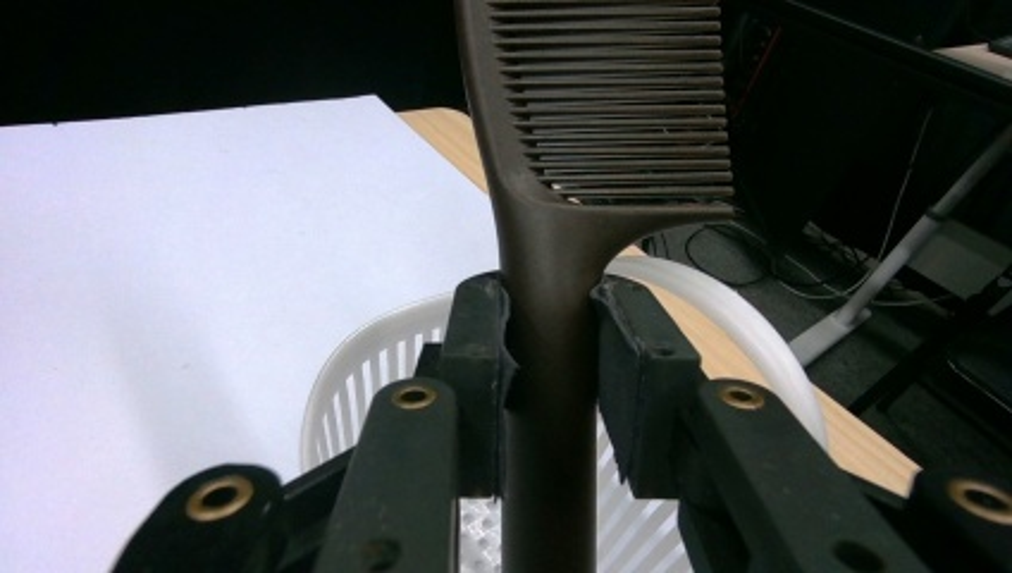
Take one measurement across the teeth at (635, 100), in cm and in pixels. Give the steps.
True size ≈ 4.0 cm
Opposite edges: (509, 100), (722, 100)
Size in the image = 722 - 509 = 213 px
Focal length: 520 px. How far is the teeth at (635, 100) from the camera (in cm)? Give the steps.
Depth = focal length · true size / size in the image = 520 · 4.0 / 213 = 9.8 cm
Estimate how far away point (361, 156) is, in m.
0.412
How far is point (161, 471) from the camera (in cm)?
20.3
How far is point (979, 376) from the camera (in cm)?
76.3
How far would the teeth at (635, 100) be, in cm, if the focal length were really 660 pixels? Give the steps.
Depth = focal length · true size / size in the image = 660 · 4.0 / 213 = 12.4 cm
